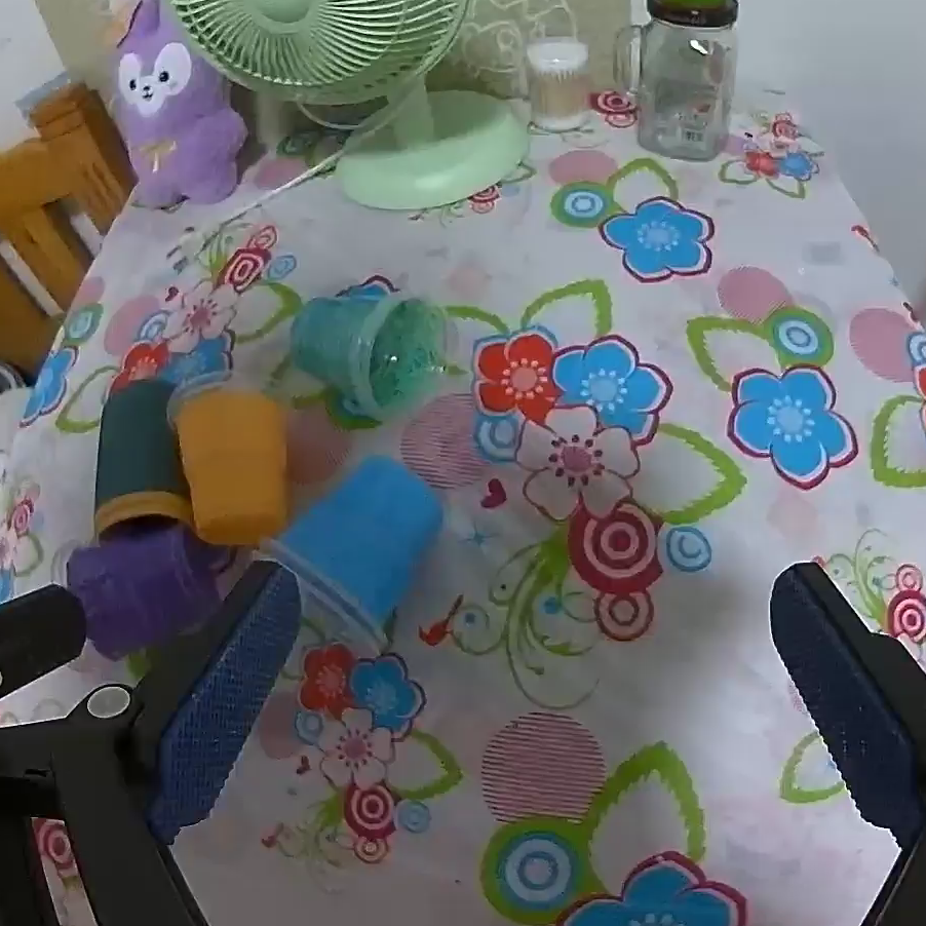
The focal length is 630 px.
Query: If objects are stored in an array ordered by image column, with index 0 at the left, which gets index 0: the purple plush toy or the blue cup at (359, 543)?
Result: the purple plush toy
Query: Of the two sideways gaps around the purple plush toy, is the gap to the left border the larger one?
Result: no
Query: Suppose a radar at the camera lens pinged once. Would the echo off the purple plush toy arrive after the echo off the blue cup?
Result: yes
